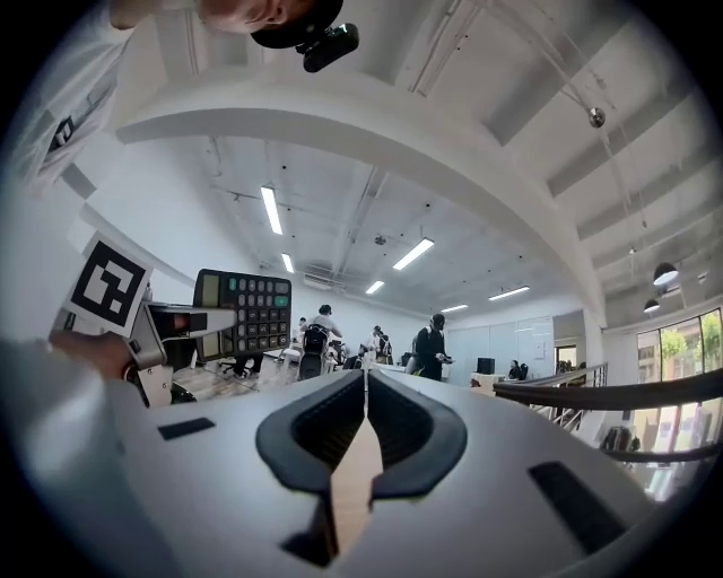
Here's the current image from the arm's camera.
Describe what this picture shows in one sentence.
A fisheye view over a gripper's closed black fingers shows a calculator held by another gripper with a square black-and-white marker on the left, in a white room with several people in the background.
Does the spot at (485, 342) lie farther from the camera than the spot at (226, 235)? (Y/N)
Y
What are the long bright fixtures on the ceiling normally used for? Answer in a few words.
Lighting the room
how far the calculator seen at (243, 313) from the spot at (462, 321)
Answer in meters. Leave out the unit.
7.11
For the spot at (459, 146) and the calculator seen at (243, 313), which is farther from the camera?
spot at (459, 146)
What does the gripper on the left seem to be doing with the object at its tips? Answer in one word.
Holding
